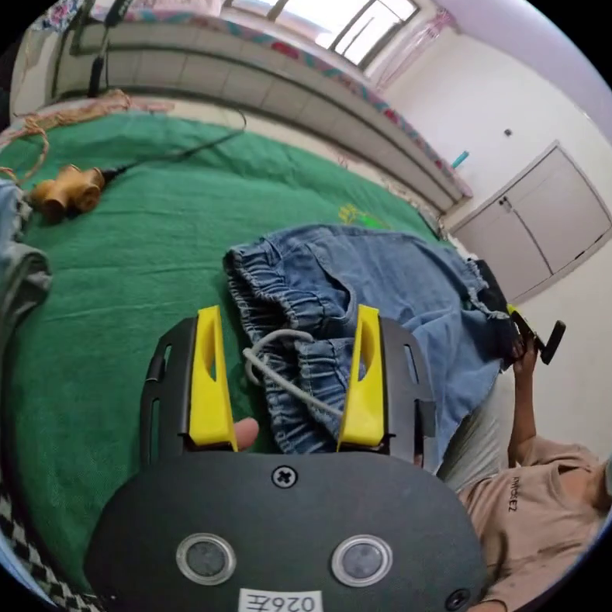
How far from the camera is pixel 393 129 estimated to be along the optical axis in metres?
1.14

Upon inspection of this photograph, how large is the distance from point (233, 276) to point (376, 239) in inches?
14.62

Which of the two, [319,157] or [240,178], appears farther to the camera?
[319,157]

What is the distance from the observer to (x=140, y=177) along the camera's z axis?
0.23 meters

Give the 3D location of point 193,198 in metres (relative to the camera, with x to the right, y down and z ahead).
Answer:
(-0.157, -0.155, 0.264)

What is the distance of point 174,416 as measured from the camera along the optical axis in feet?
0.20

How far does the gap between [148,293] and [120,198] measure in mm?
157

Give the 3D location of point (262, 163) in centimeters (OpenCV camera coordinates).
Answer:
(-8.6, -29.8, 39.5)

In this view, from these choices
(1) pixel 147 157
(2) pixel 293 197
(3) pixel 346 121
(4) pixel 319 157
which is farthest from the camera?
(3) pixel 346 121

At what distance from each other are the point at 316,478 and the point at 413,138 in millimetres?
1902

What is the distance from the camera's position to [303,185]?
44.6 cm

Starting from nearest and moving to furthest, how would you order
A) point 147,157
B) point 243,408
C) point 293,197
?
point 243,408 < point 147,157 < point 293,197

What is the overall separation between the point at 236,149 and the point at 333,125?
1075 mm

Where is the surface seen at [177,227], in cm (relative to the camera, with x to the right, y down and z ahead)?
(-15.5, -9.6, 22.7)

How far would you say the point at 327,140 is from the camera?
1147 millimetres

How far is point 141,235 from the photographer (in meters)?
0.20

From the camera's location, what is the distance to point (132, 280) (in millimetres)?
173

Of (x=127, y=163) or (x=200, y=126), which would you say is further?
(x=200, y=126)

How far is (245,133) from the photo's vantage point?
412 mm

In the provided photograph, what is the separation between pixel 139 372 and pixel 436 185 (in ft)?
8.21

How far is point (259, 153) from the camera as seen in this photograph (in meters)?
0.40

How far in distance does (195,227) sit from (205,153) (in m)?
0.20

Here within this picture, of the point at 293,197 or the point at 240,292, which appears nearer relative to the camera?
the point at 240,292
